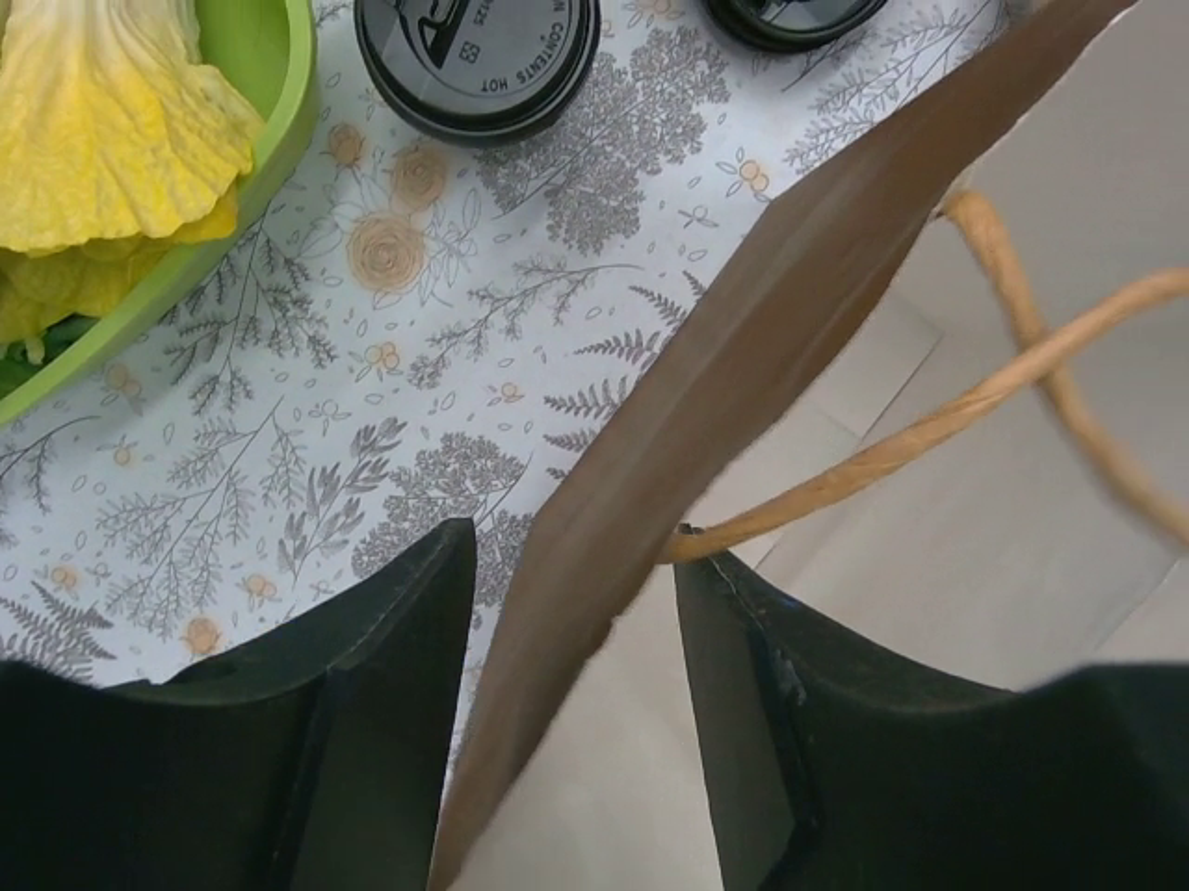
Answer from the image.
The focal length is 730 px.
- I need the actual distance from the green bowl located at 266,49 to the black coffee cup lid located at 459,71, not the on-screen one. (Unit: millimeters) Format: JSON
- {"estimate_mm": 154}
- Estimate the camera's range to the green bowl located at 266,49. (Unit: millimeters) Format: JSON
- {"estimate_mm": 351}
